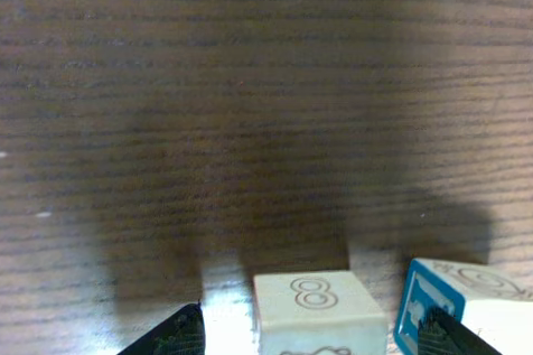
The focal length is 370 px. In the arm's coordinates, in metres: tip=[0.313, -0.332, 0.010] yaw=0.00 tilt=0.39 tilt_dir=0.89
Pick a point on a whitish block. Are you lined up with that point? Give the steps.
Whitish block: pixel (318, 329)
Spot straight below the gripper: (308, 325)
Error right in the image ≈ -0.002 m
Error up in the image ≈ 0.009 m
Image right, in the arm's axes = (cos(yaw), sin(yaw)) = (cos(0.00), sin(0.00)) = (1.000, 0.000)
Image up, in the arm's axes = (-sin(yaw), cos(yaw)) = (0.000, 1.000)
Move = error right × image right + error up × image up = -0.002 × (1.000, 0.000) + 0.009 × (0.000, 1.000) = (-0.002, 0.009) m
Target = tip + move = (0.313, -0.332) + (-0.002, 0.009) = (0.311, -0.323) m
Distance to move = √((-0.002)² + 0.009²) = 0.009 m
Lined up (within 0.02 m)? 0.009 < 0.02, so yes
